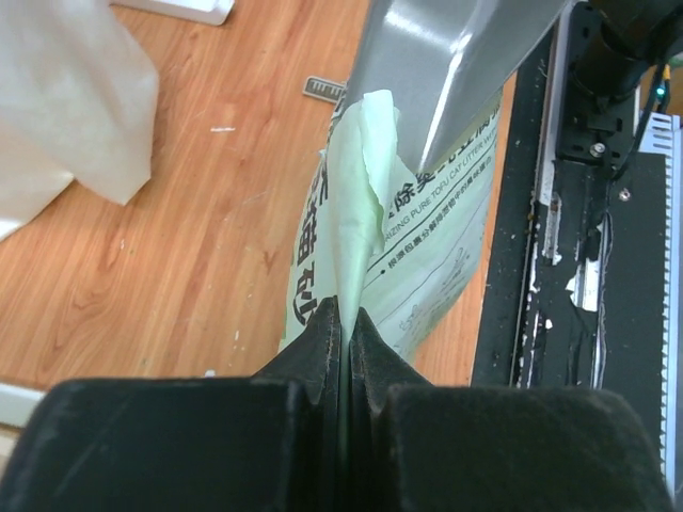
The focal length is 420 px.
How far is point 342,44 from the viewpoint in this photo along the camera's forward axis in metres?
0.470

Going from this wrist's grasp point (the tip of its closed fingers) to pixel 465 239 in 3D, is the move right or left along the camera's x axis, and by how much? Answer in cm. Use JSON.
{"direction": "right", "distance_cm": 6.1}

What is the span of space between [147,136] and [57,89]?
0.305 feet

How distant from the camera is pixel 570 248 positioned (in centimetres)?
38.9

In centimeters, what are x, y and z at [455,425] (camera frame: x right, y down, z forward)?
(0.8, 1.3, 3.2)

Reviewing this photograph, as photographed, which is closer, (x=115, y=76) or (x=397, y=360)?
(x=397, y=360)

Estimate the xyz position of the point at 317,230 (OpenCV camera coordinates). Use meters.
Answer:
(-0.012, -0.011, 0.162)

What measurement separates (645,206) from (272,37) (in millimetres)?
431

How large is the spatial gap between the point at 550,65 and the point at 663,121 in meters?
0.130

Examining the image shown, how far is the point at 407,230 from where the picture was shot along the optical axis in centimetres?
18.1

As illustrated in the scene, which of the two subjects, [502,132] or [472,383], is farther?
[502,132]

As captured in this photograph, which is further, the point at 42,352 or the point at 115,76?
the point at 42,352

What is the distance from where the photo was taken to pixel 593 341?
36.2cm

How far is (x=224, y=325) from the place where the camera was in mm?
383

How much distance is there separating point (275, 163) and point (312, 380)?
0.377 metres

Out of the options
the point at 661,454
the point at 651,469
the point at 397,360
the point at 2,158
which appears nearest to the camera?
the point at 651,469

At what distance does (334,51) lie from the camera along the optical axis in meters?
0.467

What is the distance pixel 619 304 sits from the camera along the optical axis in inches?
14.52

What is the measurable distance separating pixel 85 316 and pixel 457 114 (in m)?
0.380

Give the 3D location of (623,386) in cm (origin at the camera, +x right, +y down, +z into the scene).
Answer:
(23.3, 10.7, 34.9)

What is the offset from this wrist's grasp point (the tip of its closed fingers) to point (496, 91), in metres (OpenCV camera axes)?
(0.070, -0.097, 0.043)

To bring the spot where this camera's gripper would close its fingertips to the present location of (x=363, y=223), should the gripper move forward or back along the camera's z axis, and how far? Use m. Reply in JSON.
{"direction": "back", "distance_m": 0.027}

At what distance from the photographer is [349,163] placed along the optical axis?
0.128 m

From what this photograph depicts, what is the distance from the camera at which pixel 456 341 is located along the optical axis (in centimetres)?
36.9

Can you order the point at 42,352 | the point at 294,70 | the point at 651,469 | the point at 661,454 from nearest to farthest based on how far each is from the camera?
the point at 651,469
the point at 661,454
the point at 42,352
the point at 294,70

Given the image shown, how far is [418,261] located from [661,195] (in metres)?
0.340

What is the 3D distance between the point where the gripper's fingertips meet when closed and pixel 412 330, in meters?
0.079
